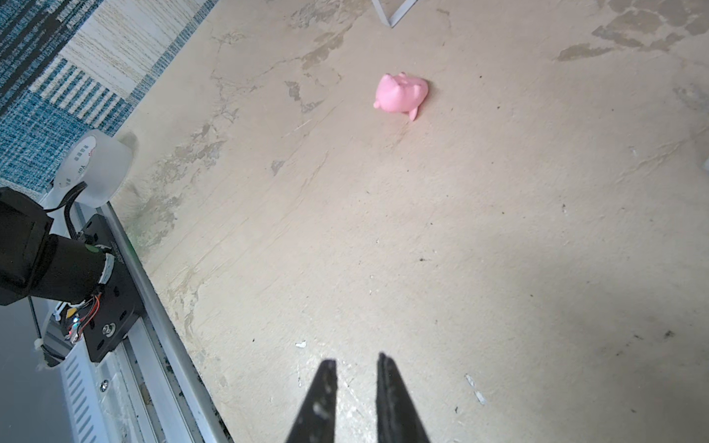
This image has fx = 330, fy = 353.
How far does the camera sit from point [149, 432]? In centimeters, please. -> Maybe 30.8 centimeters.
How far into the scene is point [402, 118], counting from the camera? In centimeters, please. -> I'd say 29.3 centimeters.
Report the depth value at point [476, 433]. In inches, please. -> Point [476, 433] sits about 7.8 inches away.
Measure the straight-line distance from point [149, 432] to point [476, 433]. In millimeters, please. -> 276 millimeters or so.
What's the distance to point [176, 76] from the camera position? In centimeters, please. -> Roughly 52.8 centimeters.
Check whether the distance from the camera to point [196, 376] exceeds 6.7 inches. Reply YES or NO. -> YES
